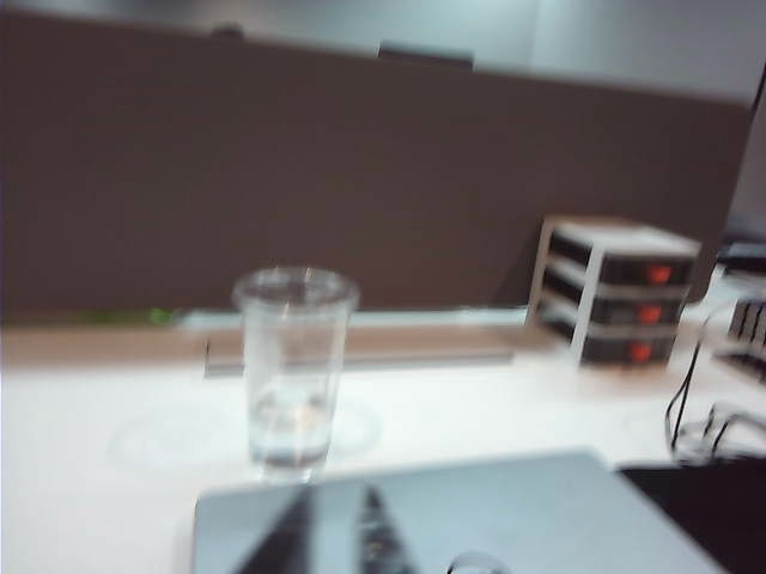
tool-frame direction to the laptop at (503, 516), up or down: Down.
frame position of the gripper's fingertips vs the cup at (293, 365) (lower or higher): Lower.
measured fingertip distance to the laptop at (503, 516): 32.3 cm.
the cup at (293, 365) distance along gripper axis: 25.3 cm.
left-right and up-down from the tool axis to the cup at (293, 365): Left: 6.5 cm, down: 16.1 cm.
